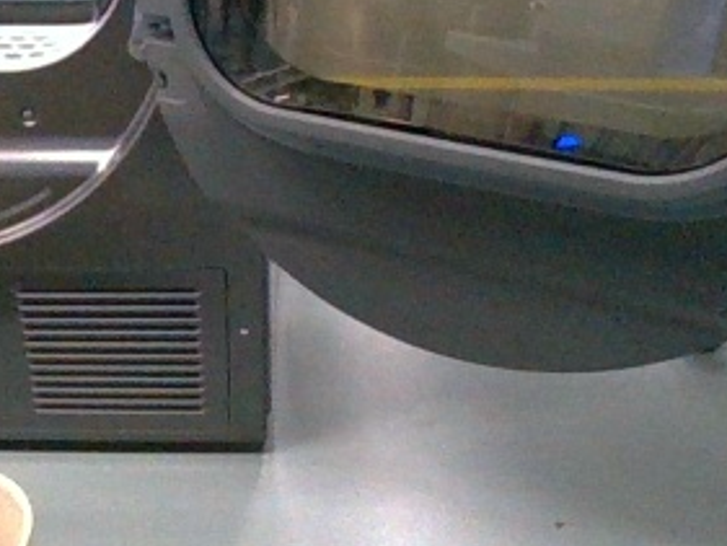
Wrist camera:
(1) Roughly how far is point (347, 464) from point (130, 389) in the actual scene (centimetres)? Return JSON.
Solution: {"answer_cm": 21.1}
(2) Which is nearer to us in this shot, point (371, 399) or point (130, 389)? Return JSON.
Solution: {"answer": "point (130, 389)"}
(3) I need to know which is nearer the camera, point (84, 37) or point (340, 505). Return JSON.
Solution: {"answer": "point (84, 37)"}
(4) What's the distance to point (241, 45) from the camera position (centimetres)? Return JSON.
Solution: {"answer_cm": 63.4}
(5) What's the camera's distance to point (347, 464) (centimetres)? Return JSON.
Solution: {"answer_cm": 95.0}
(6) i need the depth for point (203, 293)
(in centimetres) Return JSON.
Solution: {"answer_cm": 85.1}
